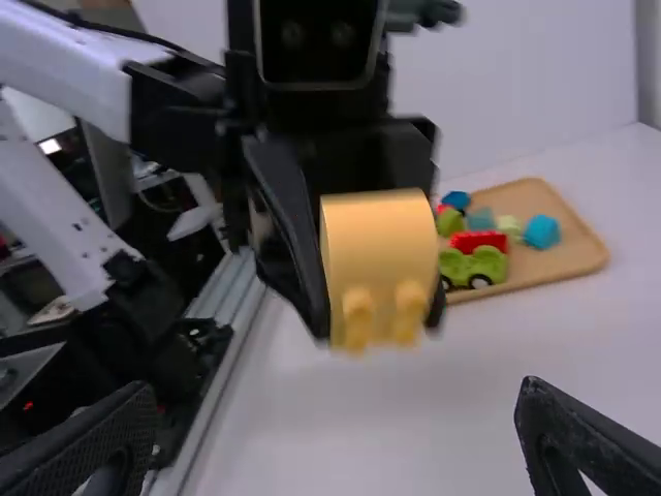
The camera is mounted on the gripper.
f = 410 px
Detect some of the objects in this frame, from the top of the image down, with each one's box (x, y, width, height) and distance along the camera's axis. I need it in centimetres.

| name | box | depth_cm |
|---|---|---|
| wooden tray | [447, 178, 162, 127] | 48.1 |
| blue toy block | [441, 191, 30, 20] | 65.8 |
| blue toy block | [467, 208, 29, 23] | 57.3 |
| blue toy block | [524, 215, 37, 35] | 50.2 |
| light green toy block | [496, 215, 27, 28] | 53.0 |
| red toy block | [449, 230, 59, 24] | 53.9 |
| green toy car | [439, 245, 68, 46] | 48.4 |

